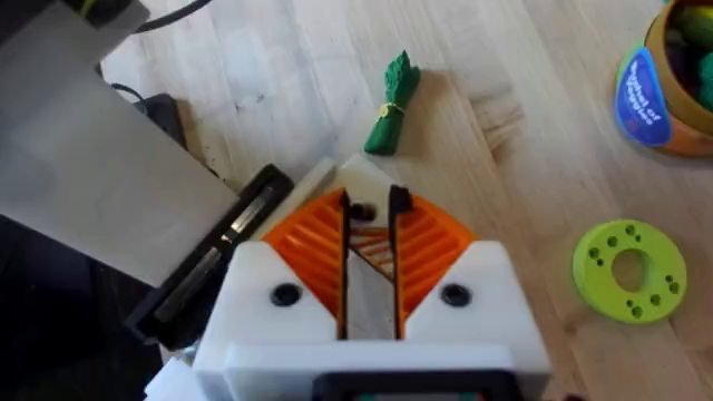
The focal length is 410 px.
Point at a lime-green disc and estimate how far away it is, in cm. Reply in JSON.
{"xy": [630, 267], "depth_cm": 37.1}
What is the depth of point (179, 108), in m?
0.45
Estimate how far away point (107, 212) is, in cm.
16.2
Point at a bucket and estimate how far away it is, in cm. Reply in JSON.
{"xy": [668, 77], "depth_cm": 31.1}
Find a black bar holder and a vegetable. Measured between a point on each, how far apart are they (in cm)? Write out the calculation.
Black bar holder: at (212, 267), depth ~ 19.7 cm
Vegetable: at (392, 100), depth ~ 40.3 cm
Gap across the image ~ 16.5 cm
Depth gap = 40.3 - 19.7 = 20.6 cm
Distance = sqrt(gap across the image**2 + depth gap**2) = sqrt(16.5**2 + 20.6**2) = 26.4 cm
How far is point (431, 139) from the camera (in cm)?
41.6
